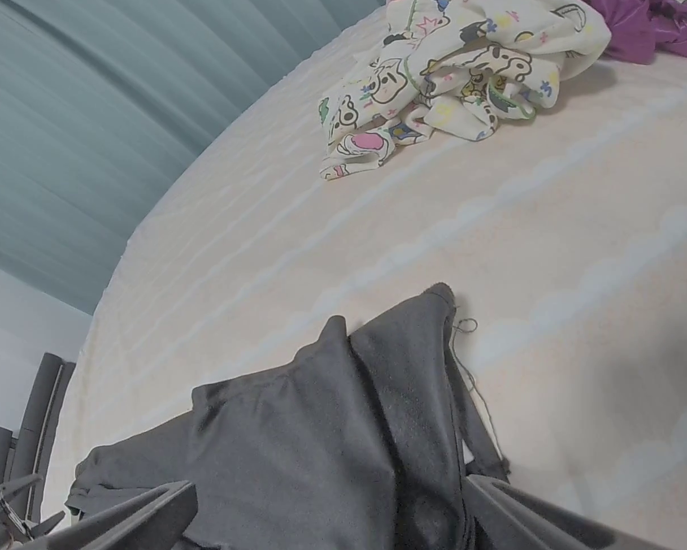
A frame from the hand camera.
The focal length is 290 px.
Point column 156, row 230 lies at roughly 82.1 cm from the camera.
The distance from the camera to point column 505, row 435 comes out to 10.2 cm.
The segment joining point column 96, row 235 and point column 379, row 202 has a length of 208.8 cm.
The photo places point column 96, row 235 at a depth of 154.3 cm.
Comparing point column 330, row 166 and point column 379, row 202, the more distant object is point column 330, row 166.
The distance of point column 499, row 376 from point column 505, row 435 is about 2.6 cm.
Between point column 499, row 376 and point column 497, row 172, the object deeper in the scene is point column 497, row 172.
A straight line from point column 156, row 230 to point column 497, row 172 would be 93.1 cm long.
